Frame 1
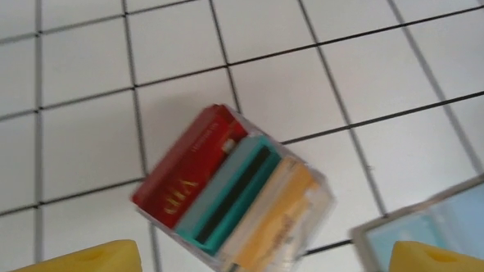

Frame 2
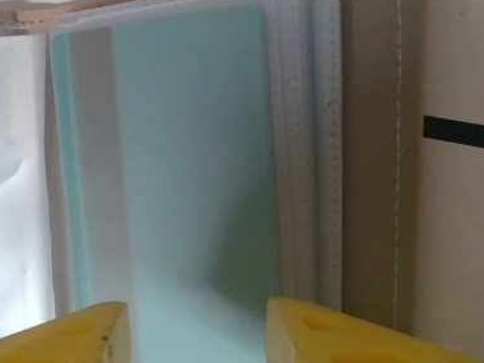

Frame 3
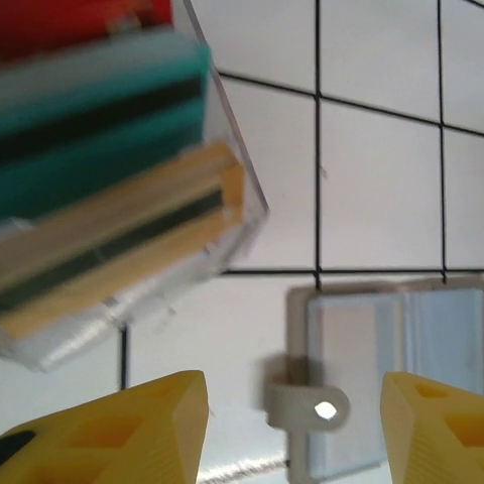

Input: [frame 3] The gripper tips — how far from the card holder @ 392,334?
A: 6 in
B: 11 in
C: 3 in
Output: A
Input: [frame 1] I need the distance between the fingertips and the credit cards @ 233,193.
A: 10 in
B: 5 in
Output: B
